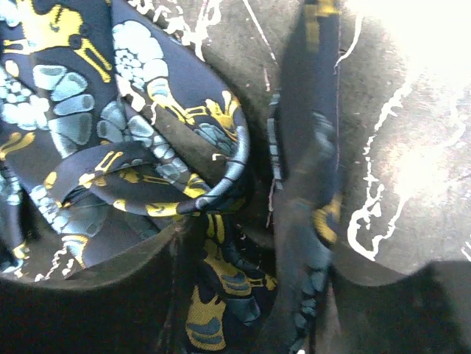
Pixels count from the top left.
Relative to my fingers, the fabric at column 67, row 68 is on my left.
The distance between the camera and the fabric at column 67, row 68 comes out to one hundred thirty-five millimetres.
